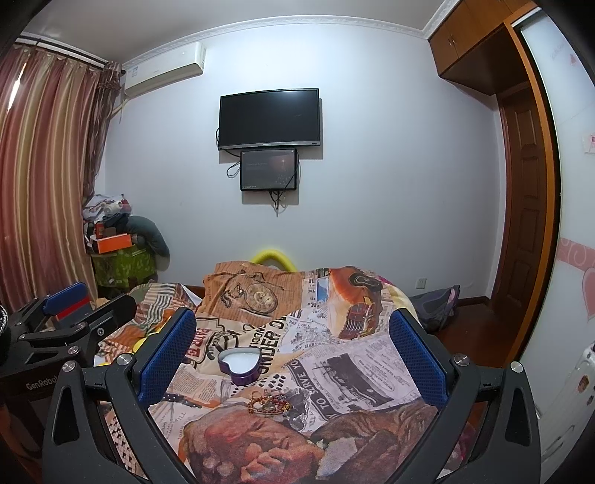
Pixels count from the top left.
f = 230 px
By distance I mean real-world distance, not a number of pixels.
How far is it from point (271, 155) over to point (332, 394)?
approximately 145cm
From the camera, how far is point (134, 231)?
approximately 146cm
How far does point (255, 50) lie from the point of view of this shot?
approximately 134cm
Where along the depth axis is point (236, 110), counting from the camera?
approximately 142cm
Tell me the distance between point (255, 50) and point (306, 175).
approximately 118cm
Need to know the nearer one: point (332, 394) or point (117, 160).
point (332, 394)
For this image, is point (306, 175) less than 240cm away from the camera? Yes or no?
yes
